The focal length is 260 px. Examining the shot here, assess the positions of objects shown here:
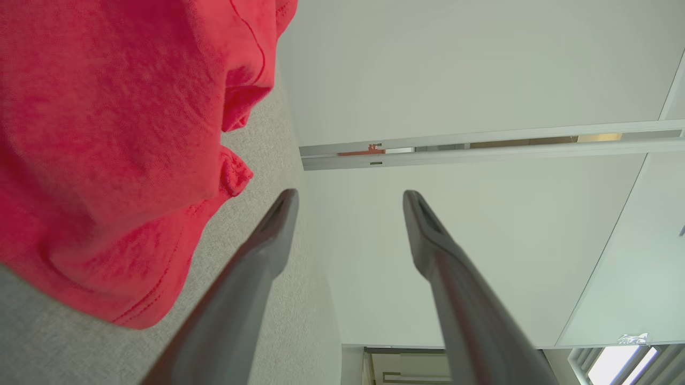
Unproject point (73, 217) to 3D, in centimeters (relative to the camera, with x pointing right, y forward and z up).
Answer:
(-10.3, 9.5, -1.3)

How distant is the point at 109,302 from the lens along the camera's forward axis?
121 mm

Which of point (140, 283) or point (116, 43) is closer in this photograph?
point (116, 43)

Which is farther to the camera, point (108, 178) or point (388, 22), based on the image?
point (388, 22)

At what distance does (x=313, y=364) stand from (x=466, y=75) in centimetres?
69.9

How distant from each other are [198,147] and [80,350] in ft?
0.362

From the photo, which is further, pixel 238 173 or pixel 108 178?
pixel 238 173

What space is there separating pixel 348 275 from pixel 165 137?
3.111 feet

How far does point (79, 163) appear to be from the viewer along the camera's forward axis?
88mm

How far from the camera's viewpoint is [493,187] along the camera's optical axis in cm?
75.7

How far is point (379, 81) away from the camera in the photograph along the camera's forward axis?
2.181 feet

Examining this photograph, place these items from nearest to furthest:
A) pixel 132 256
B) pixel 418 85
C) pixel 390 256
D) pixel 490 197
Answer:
1. pixel 132 256
2. pixel 418 85
3. pixel 490 197
4. pixel 390 256

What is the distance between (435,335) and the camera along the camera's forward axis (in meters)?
1.075

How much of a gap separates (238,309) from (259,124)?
24.7 cm

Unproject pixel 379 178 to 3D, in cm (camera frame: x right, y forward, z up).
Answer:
(11.3, 78.1, 1.7)

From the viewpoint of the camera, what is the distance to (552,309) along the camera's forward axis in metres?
0.953

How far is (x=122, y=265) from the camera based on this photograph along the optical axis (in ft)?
0.401

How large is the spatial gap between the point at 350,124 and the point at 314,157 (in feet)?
0.479

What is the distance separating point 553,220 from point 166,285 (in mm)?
987

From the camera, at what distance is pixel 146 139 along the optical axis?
0.100 metres

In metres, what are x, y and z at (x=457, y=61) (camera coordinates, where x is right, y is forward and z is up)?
(0.279, 0.624, 0.295)

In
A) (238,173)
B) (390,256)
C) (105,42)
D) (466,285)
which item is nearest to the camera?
(466,285)

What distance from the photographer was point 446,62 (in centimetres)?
62.9
